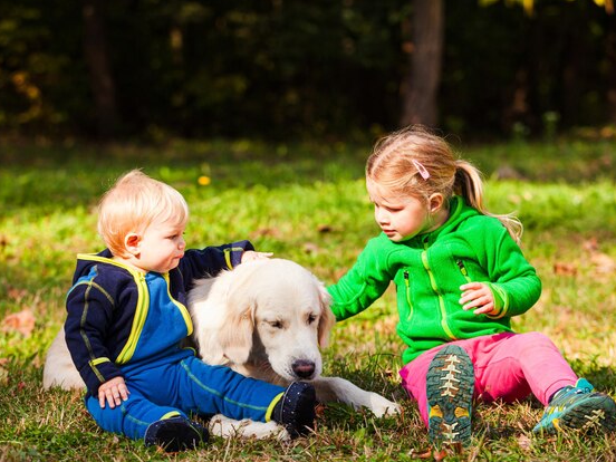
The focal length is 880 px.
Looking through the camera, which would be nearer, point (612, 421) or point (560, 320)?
point (612, 421)

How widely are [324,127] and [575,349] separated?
18165 millimetres

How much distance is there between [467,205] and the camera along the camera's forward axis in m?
3.99

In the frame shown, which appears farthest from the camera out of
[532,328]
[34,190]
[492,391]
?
[34,190]

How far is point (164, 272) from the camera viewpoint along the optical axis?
12.2 ft

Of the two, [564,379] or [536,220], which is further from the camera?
[536,220]

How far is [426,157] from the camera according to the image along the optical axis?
387 cm

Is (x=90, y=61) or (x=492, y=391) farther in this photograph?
(x=90, y=61)

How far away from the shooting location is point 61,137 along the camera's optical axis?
21.4 meters

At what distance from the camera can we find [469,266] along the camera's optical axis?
3.87m

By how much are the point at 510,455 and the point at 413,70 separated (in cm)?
1442

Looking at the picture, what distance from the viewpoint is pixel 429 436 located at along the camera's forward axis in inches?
127

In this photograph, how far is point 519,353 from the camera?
3.60 metres

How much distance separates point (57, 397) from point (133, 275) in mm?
708

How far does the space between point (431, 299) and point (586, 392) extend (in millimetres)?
881

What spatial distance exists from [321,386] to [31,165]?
1172 centimetres

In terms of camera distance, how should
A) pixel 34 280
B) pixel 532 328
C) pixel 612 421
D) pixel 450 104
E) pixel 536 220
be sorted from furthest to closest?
pixel 450 104 > pixel 536 220 > pixel 34 280 > pixel 532 328 > pixel 612 421

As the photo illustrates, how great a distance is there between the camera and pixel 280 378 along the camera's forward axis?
11.8ft

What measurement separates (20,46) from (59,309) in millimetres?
17726

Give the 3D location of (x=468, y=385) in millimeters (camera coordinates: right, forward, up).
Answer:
(575, 3175, -555)

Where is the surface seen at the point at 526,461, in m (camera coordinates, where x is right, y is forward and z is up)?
(0.75, 3.04, -0.79)

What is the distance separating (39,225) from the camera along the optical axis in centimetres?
827

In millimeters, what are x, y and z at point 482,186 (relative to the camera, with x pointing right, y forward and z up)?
(781, 3956, 197)
